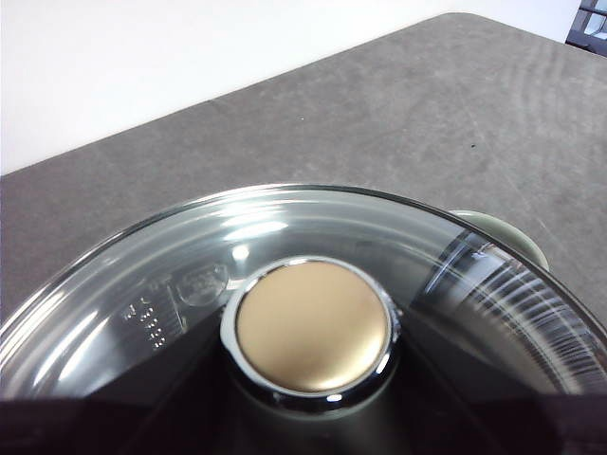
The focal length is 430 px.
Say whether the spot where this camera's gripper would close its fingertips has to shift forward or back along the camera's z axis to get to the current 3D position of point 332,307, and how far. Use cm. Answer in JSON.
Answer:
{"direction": "back", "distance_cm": 2.8}

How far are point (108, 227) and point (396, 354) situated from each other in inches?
14.61

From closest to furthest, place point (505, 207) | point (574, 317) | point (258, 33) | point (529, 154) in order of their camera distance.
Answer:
1. point (574, 317)
2. point (505, 207)
3. point (529, 154)
4. point (258, 33)

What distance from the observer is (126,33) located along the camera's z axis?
46.6cm

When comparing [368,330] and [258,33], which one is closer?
[368,330]

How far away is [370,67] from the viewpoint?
2.131 feet

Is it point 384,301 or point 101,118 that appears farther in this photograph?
point 101,118

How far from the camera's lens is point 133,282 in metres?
0.164

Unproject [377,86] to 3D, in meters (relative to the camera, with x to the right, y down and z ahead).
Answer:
(0.095, -0.199, 0.608)

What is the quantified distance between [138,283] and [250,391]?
88 millimetres

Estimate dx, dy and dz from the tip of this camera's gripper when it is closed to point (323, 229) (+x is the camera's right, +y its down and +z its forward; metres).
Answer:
(0.006, -0.026, 0.049)

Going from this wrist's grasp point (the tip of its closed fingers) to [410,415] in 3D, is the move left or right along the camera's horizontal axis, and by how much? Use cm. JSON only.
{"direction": "right", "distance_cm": 2.6}

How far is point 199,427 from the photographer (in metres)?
0.106

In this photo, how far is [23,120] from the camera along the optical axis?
1.465 feet

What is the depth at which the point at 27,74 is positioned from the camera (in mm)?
426

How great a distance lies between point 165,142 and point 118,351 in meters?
0.393

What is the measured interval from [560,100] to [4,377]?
0.659 m

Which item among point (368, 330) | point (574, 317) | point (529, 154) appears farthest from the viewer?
point (529, 154)

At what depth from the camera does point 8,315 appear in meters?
0.349

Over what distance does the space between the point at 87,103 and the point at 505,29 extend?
2.244 feet

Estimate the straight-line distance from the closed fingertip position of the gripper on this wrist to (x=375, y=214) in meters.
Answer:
0.065

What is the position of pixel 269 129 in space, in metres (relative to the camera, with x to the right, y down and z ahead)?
(-0.050, -0.121, 0.530)

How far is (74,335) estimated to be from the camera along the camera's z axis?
0.151 m

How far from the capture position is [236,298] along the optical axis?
0.354 ft

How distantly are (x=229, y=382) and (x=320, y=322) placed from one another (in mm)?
26

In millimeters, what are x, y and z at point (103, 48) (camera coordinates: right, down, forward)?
(-219, -191, 460)

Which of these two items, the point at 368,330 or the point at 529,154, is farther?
the point at 529,154
